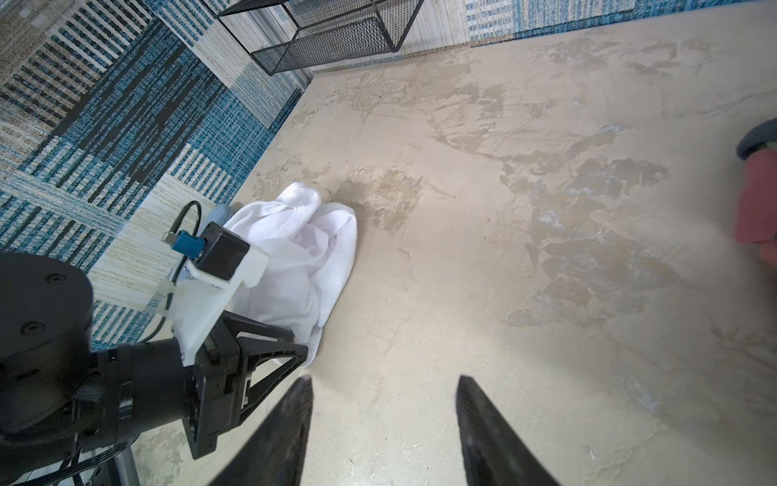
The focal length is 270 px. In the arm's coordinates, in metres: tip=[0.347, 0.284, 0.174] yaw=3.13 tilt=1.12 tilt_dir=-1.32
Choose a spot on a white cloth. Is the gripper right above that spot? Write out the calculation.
White cloth: pixel (303, 231)
Spot straight below the gripper: (478, 415)
Error right in the picture ≈ -0.151 m
Error up in the picture ≈ 0.172 m
Picture right, in the arm's axes = (cos(yaw), sin(yaw)) = (cos(3.13), sin(3.13)) = (-1.000, 0.012)
Picture up, in the arm's axes = (-sin(yaw), cos(yaw)) = (-0.012, -1.000)
Move = error right * picture right + error up * picture up = -0.151 * (-1.000, 0.012) + 0.172 * (-0.012, -1.000) = (0.149, -0.174) m
Goal = tip + move = (0.347, 0.284) + (0.149, -0.174) = (0.496, 0.110) m
Length of the move = sqrt(0.149^2 + (-0.174)^2) = 0.229 m
Lined up (within 0.02 m)? 0.229 >= 0.02, so no
